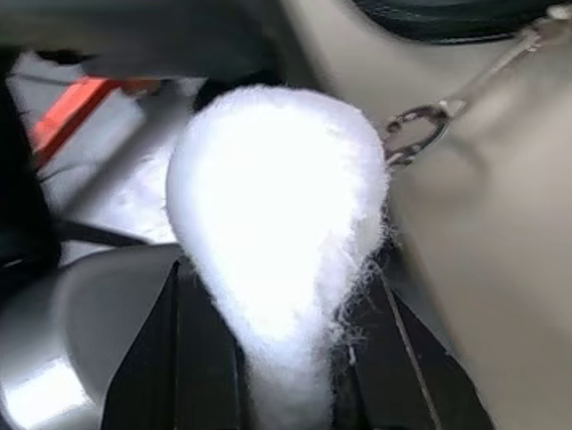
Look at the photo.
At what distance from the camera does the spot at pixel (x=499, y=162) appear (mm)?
approx. 159 mm
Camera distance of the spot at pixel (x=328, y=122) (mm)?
approx. 76 mm
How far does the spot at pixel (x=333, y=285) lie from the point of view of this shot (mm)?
approx. 70 mm
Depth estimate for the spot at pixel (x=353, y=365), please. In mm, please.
approx. 66 mm
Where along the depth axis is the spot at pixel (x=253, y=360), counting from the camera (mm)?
approx. 68 mm
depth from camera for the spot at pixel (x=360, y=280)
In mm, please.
approx. 74 mm
